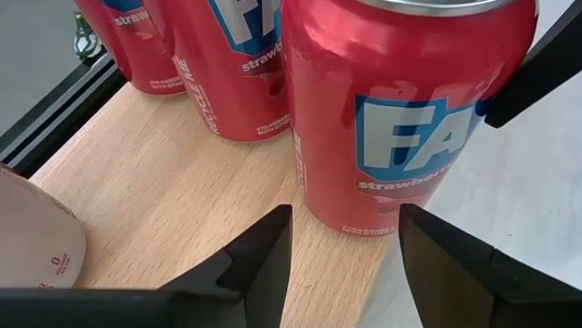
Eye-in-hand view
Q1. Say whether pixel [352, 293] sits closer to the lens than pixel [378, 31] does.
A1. No

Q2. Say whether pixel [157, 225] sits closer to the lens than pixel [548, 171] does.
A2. Yes

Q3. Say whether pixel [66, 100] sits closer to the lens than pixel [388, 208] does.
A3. No

